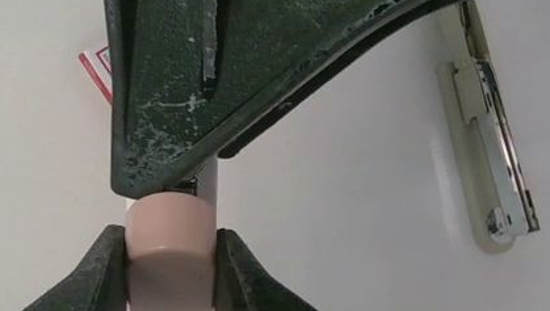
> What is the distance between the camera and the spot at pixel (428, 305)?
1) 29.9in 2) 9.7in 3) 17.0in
3) 17.0in
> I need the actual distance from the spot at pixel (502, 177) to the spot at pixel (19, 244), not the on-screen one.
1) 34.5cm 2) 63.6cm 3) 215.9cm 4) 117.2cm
1) 34.5cm
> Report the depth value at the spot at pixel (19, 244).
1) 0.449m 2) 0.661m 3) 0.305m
3) 0.305m
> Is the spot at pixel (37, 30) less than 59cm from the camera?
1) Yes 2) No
1) Yes
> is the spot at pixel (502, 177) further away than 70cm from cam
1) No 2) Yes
1) No
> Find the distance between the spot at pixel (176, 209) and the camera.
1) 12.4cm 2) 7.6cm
1) 12.4cm
